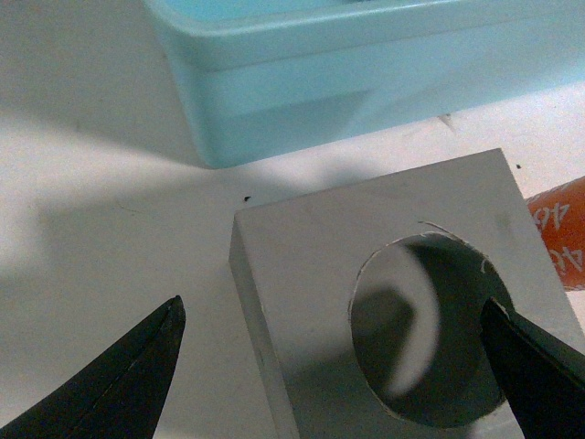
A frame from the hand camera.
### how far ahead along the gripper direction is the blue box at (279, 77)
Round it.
5 cm

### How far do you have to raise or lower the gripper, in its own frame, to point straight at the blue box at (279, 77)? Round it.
Up by 5 cm

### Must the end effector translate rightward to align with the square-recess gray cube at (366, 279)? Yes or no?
Yes

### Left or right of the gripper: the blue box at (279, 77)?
Left

